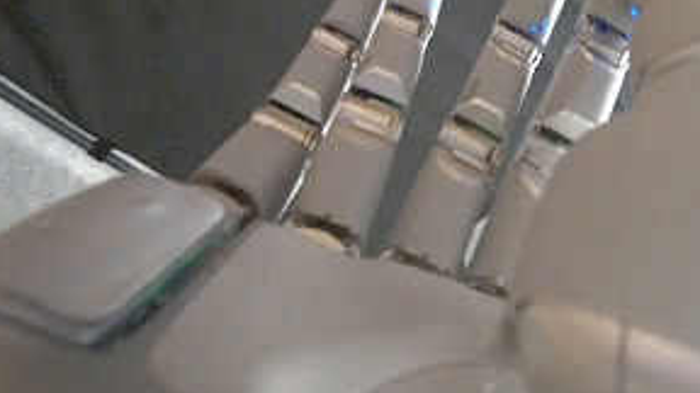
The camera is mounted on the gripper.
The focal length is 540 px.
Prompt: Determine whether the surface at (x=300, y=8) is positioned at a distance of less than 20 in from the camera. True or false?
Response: False

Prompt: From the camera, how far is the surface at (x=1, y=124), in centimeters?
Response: 84.9 cm or so.

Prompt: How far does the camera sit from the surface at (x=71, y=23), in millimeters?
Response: 784 mm, roughly.

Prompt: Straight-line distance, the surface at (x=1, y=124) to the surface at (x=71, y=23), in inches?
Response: Best guess: 6.9 in.

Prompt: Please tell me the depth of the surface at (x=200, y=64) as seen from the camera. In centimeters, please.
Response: It's about 82.4 cm away.

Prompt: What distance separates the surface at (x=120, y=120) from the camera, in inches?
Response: 34.8 in or so.

